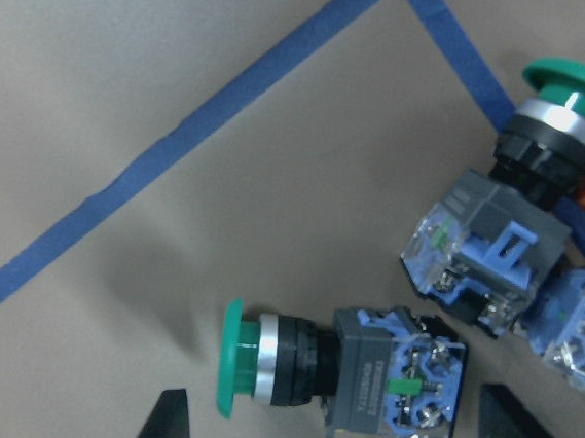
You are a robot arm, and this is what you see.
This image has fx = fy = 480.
> Between the point at <193, 108> and the point at <176, 434>, which is further from where the shot was taken? Reply in plain English.
The point at <193, 108> is farther.
> Between the point at <547, 63> and the point at <469, 117>, which is further from where the shot was taken? Reply in plain English.
The point at <469, 117> is farther.
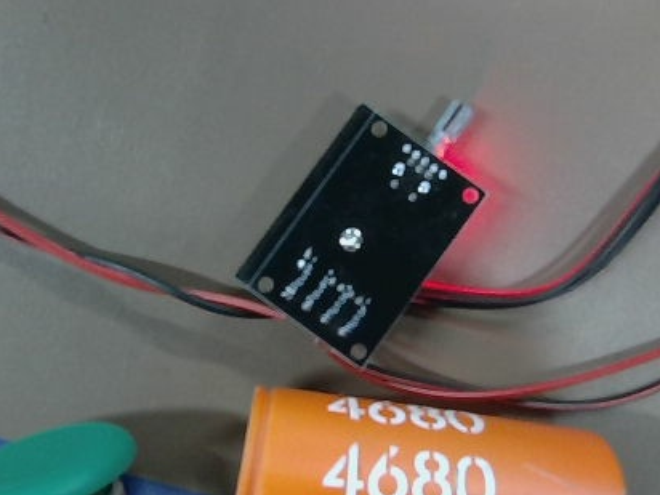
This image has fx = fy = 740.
> Between the point at <265, 247> and the point at <309, 449>, which is further from where the shot was taken? Reply in plain English.
The point at <265, 247> is farther.
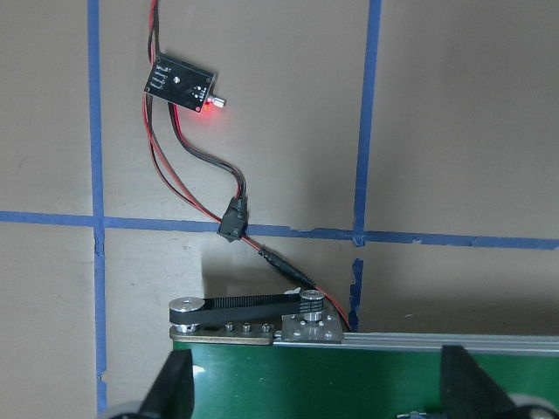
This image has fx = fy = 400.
> Between the point at <271, 137> and the point at <424, 355>, which is further from where the shot was taken? Reply in plain English.
The point at <271, 137> is farther.
